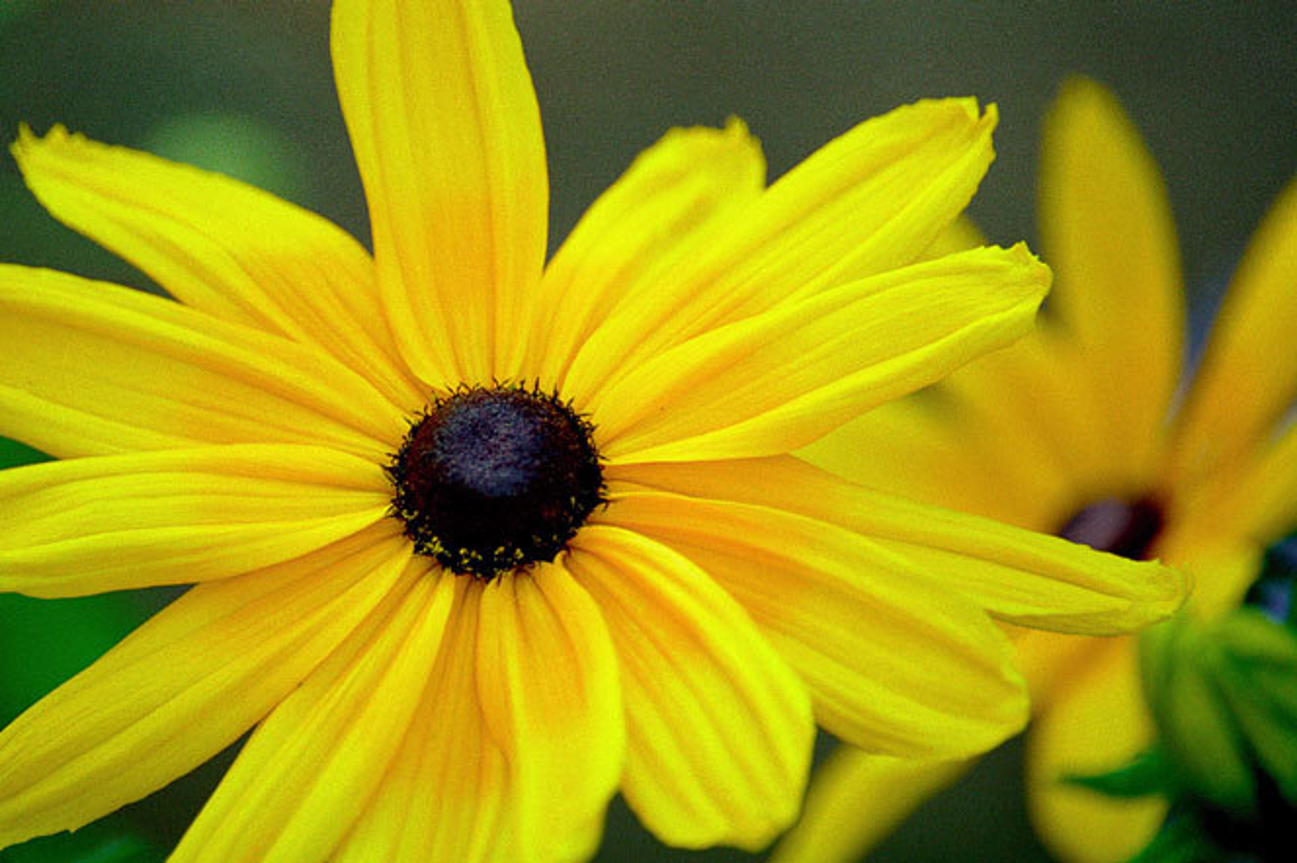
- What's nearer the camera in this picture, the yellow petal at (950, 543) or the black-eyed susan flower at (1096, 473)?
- The yellow petal
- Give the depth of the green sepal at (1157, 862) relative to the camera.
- 16.9 centimetres
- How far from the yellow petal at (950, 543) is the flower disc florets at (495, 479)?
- 3.1 centimetres
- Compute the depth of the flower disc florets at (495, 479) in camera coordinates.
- 15.7 centimetres
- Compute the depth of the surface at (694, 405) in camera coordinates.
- 15.6 centimetres
